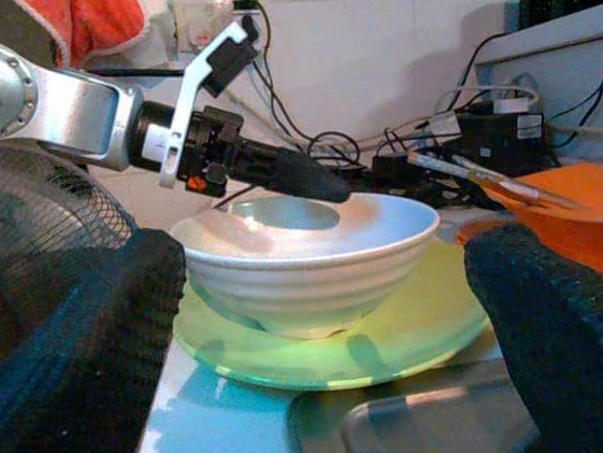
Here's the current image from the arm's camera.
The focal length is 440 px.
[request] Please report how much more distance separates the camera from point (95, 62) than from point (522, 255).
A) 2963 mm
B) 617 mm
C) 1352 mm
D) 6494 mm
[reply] B
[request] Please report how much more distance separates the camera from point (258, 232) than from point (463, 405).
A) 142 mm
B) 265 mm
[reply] A
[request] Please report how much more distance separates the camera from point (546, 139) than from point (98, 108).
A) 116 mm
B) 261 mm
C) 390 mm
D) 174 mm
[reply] C
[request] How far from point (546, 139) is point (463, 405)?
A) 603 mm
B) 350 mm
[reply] A
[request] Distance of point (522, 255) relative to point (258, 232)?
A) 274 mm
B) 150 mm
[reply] A
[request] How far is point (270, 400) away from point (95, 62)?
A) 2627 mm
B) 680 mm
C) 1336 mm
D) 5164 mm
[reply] B
